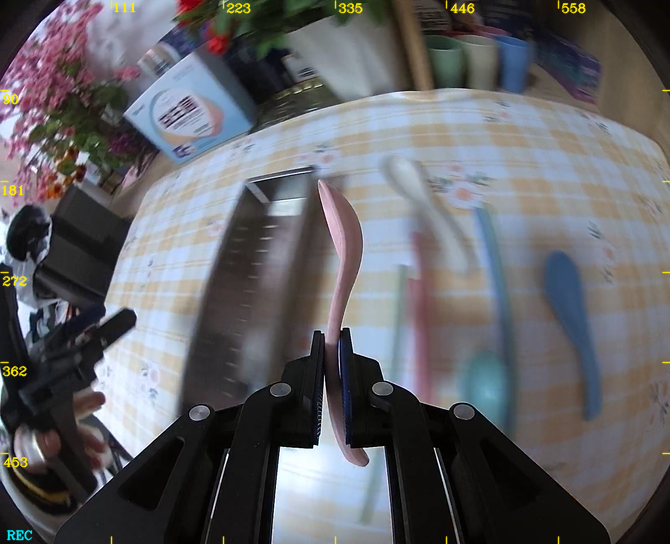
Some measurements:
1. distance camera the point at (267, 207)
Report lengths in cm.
31.2 cm.
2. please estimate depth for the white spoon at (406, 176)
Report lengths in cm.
23.8 cm.
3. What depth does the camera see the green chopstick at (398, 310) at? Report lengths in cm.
20.7 cm.
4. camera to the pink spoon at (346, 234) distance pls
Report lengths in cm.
12.8 cm.
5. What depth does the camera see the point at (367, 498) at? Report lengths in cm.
15.0 cm.
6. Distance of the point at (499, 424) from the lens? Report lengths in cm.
14.1 cm.
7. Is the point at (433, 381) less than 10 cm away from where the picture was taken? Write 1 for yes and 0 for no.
0
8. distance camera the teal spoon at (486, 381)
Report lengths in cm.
14.7 cm.
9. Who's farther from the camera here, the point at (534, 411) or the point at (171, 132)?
The point at (171, 132).
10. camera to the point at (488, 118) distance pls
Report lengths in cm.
25.0 cm.
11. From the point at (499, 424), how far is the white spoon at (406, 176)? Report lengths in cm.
23.8 cm.
